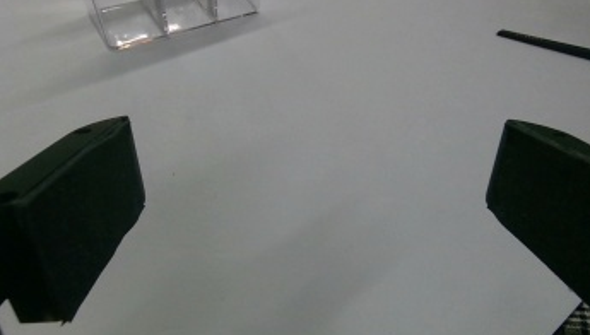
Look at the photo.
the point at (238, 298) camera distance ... 6.7 inches
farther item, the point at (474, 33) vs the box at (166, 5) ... the point at (474, 33)
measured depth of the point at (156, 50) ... 10.7 inches
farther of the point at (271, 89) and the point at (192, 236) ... the point at (271, 89)
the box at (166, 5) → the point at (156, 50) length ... 1.3 inches
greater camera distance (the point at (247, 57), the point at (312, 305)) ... the point at (247, 57)
